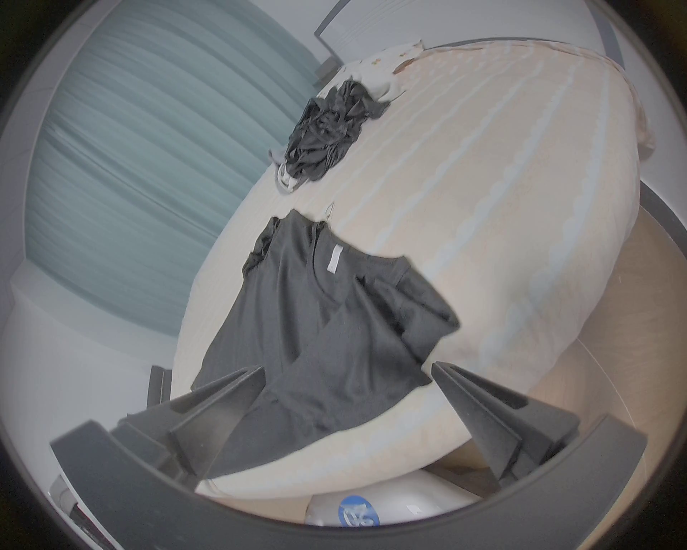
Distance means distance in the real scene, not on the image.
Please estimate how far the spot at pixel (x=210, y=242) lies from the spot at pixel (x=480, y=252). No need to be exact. Approx. 198 centimetres
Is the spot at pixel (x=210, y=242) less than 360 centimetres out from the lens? Yep
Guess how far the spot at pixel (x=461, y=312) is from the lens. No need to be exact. Approx. 13 centimetres
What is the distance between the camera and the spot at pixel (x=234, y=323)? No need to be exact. Approx. 35 centimetres
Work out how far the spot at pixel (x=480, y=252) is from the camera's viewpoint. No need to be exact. Approx. 13 centimetres
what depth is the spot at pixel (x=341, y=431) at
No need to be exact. Approx. 14 centimetres
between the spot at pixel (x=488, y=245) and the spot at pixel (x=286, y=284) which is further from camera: The spot at pixel (x=286, y=284)
